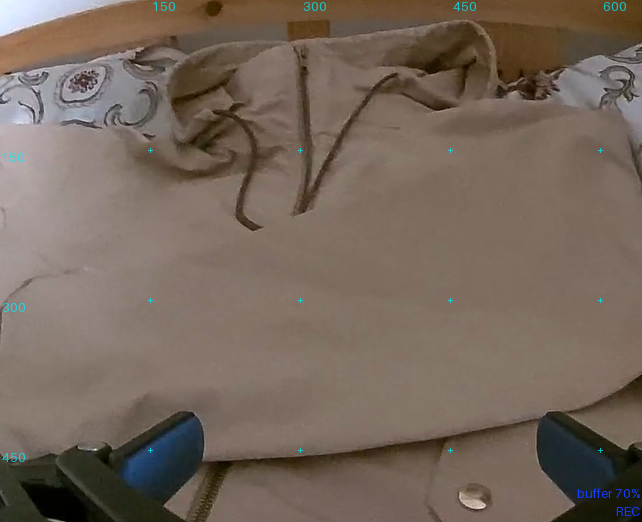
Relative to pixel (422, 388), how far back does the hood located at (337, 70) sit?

18.7 centimetres

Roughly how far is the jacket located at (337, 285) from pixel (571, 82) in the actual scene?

29.9 centimetres

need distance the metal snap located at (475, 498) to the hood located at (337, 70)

37.0 centimetres

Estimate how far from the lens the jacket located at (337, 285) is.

32.7 centimetres

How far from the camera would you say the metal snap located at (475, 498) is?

19.7 centimetres

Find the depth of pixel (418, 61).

46.9 centimetres

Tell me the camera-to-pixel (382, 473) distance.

21.9 centimetres

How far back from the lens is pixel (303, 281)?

33.4 centimetres

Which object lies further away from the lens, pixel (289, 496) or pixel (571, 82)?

pixel (571, 82)

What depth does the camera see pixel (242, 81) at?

45.3 centimetres

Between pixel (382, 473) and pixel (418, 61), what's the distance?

38.7 centimetres

